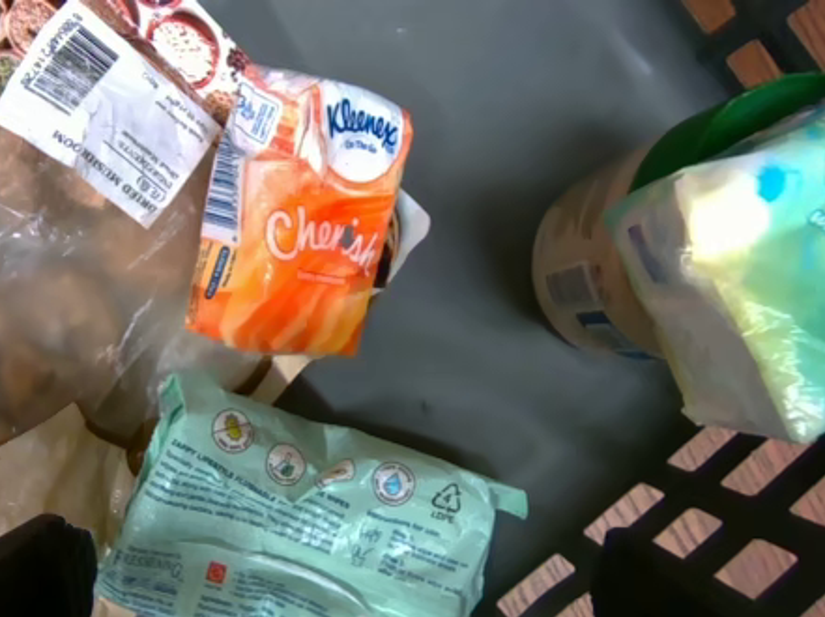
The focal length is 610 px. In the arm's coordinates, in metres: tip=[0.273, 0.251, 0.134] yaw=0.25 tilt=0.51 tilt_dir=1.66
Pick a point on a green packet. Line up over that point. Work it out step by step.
Green packet: at (300, 533)
Going straight down, the gripper lands at: (307, 465)
Gap right in the image ≈ -0.001 m
Gap up in the image ≈ -0.019 m
Image right, in the arm's axes = (cos(yaw), sin(yaw)) = (cos(0.25), sin(0.25)) = (0.969, 0.247)
Image up, in the arm's axes = (-sin(yaw), cos(yaw)) = (-0.247, 0.969)
Move = gap right × image right + gap up × image up = -0.001 × (0.969, 0.247) + (-0.019) × (-0.247, 0.969) = (0.004, -0.019) m
Target = tip + move = (0.273, 0.251) + (0.004, -0.019) = (0.277, 0.232) m
Distance to move = √(0.004² + (-0.019)²) = 0.019 m
Lined up before the move (within 0.02 m)? 0.019 < 0.02, so yes
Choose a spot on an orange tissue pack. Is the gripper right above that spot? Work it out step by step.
Orange tissue pack: at (300, 225)
Going straight down, the gripper lands at: (307, 465)
Gap right in the image ≈ -0.004 m
Gap up in the image ≈ 0.066 m
Image right, in the arm's axes = (cos(yaw), sin(yaw)) = (cos(0.25), sin(0.25)) = (0.969, 0.247)
Image up, in the arm's axes = (-sin(yaw), cos(yaw)) = (-0.247, 0.969)
Move = gap right × image right + gap up × image up = -0.004 × (0.969, 0.247) + 0.066 × (-0.247, 0.969) = (-0.020, 0.063) m
Target = tip + move = (0.273, 0.251) + (-0.020, 0.063) = (0.253, 0.314) m
Distance to move = √((-0.020)² + 0.063²) = 0.066 m
Lined up (within 0.02 m)? 0.066 ≥ 0.02, so no
